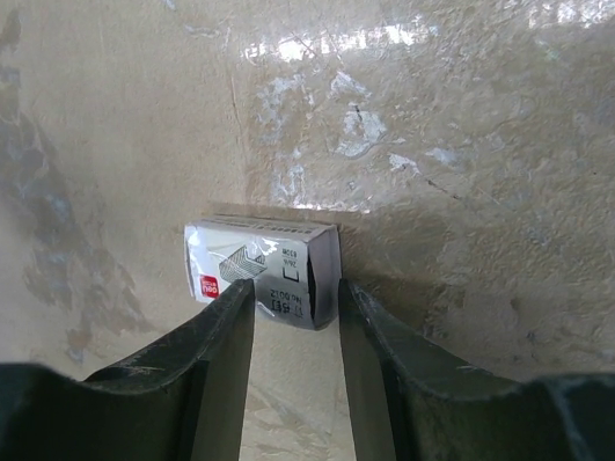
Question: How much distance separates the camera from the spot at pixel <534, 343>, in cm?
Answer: 12.3 cm.

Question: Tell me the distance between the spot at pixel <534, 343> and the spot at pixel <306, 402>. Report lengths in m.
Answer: 0.091 m.

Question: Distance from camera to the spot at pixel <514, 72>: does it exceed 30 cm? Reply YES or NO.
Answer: NO.

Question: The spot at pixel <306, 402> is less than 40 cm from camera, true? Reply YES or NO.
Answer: YES.

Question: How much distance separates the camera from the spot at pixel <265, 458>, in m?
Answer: 0.204 m.

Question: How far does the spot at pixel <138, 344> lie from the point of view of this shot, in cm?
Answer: 23.8 cm.

